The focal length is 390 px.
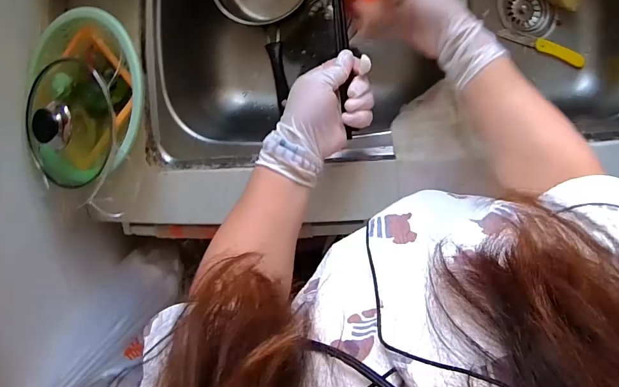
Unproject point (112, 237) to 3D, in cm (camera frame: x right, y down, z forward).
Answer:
(-34.1, 8.6, 61.6)

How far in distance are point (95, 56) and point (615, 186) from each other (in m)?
0.616

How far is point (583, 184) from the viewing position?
277 mm

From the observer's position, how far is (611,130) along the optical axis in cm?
43.5

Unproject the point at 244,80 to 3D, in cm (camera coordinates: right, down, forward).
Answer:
(-11.2, -18.5, 63.4)

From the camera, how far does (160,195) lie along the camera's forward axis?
0.543m

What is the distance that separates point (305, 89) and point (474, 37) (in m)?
0.174

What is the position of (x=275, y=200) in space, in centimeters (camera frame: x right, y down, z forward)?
(-3.3, 0.7, 37.7)

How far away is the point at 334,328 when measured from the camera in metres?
0.250

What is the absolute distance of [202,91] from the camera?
628mm

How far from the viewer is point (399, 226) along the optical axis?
0.322 metres

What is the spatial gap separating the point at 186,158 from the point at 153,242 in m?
0.202

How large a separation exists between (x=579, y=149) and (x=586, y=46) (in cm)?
38.8

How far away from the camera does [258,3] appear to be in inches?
24.65

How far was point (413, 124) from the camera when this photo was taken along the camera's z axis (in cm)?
46.9

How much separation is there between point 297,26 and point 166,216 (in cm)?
37.1

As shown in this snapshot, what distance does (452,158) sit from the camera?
0.465 metres
